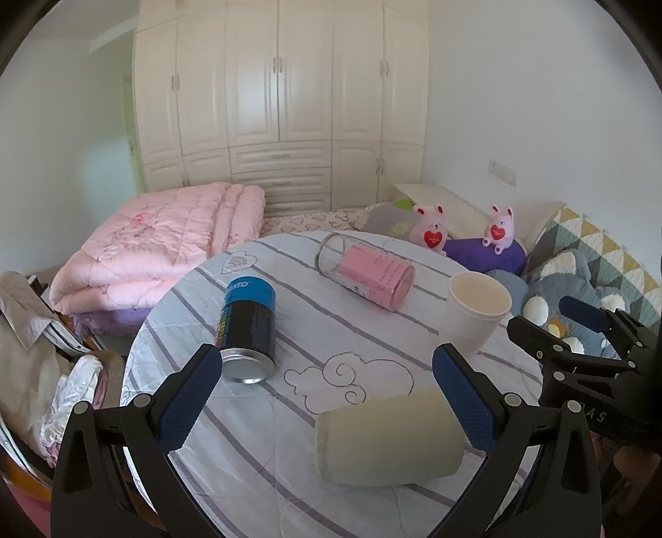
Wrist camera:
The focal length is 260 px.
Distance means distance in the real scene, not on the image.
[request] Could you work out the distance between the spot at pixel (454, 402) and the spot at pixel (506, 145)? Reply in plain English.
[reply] 147.0 cm or so.
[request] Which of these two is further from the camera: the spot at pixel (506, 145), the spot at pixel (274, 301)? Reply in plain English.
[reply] The spot at pixel (506, 145) sits farther back.
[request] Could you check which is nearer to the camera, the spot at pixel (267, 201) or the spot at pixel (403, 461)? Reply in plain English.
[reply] The spot at pixel (403, 461) is closer.
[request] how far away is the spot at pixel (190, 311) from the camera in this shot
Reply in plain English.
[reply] I'd estimate 32.2 cm.
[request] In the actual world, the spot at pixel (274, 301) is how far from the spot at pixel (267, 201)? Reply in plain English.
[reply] Roughly 179.7 cm.
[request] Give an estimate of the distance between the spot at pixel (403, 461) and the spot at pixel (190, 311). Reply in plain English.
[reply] My estimate is 31.8 cm.
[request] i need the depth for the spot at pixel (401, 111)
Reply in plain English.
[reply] The camera is 164.5 cm from the spot at pixel (401, 111).
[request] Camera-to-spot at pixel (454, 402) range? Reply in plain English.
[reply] About 8.2 cm from the camera.
